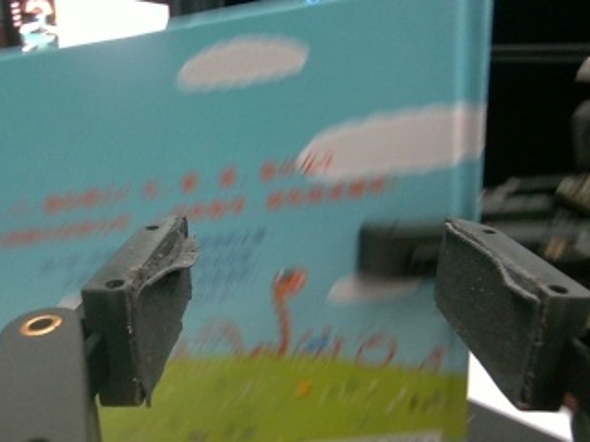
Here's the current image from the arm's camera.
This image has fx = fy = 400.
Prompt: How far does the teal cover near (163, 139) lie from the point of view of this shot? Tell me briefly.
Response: Looking through the camera, the teal cover near (163, 139) is about 15.9cm away.

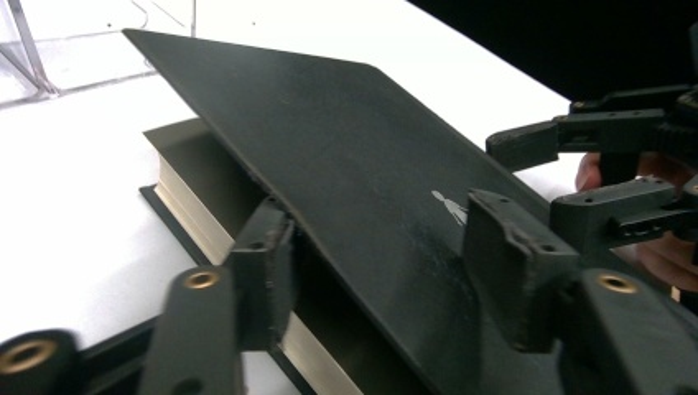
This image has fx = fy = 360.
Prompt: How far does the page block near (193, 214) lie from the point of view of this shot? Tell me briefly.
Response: Looking through the camera, the page block near (193, 214) is about 12.8cm away.

